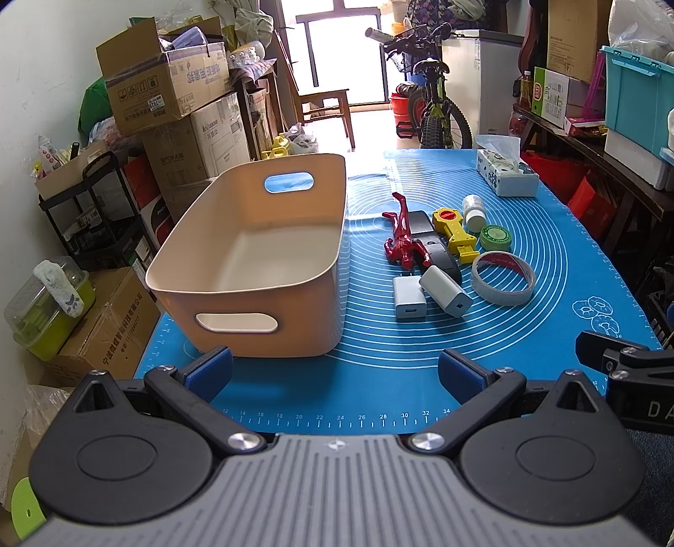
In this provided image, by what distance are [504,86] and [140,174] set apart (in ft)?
5.54

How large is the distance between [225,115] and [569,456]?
4.335ft

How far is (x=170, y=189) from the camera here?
104.2 cm

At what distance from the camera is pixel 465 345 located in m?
0.31

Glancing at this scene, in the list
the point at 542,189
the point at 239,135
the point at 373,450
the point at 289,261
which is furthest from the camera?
the point at 239,135

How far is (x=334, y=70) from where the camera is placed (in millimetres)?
2720

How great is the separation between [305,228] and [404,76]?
2.80 m

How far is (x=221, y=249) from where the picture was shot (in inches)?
17.55

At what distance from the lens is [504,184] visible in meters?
0.51

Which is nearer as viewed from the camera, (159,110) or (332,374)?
(332,374)

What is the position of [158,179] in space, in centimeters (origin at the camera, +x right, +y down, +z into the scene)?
(-68.2, -36.8, 101.4)

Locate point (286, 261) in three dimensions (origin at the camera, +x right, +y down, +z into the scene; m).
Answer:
(-0.075, -0.021, 0.451)

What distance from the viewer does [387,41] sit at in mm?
1198

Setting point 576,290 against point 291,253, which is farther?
point 291,253

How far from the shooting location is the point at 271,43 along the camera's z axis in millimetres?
1555

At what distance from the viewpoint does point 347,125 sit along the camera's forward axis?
6.521ft

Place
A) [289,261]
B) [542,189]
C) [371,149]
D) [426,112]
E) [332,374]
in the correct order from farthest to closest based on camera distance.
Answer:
[371,149], [426,112], [542,189], [289,261], [332,374]

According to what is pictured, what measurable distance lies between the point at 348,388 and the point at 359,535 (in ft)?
0.87

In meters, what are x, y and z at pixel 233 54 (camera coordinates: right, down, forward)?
(-0.481, -1.015, 1.125)

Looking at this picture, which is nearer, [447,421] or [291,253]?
[447,421]

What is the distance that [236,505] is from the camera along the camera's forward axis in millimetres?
40

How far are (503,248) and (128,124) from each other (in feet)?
3.62

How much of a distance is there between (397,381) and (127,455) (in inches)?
10.76
